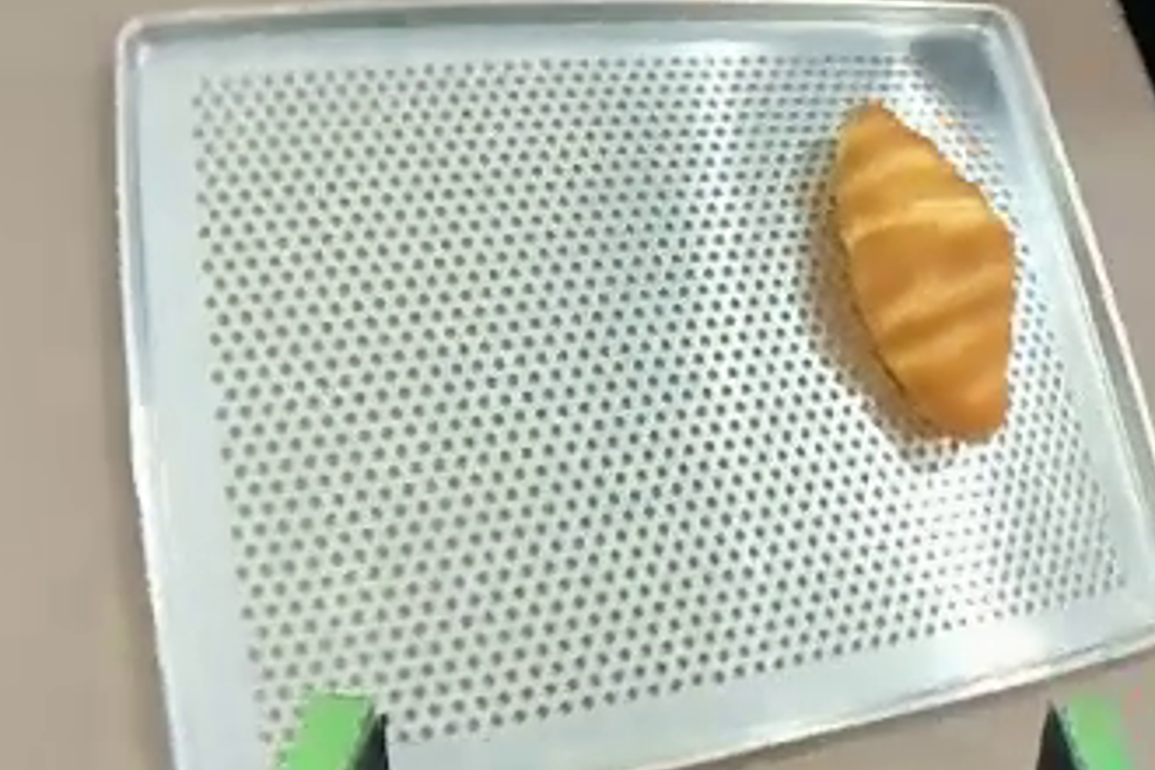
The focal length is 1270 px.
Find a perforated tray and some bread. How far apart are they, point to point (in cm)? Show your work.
Perforated tray: pixel (523, 446), depth ≈ 45.3 cm
Bread: pixel (929, 246), depth ≈ 48.3 cm
Gap in the image plane ≈ 16.9 cm
Depth gap = 48.3 - 45.3 = 3.0 cm
Total distance = sqrt(gap in the image plane^2 + depth gap^2) = sqrt(16.9^2 + 3.0^2) = 17.2 cm
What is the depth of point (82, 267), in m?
0.421
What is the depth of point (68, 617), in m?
0.383
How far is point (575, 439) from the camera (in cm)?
46.1
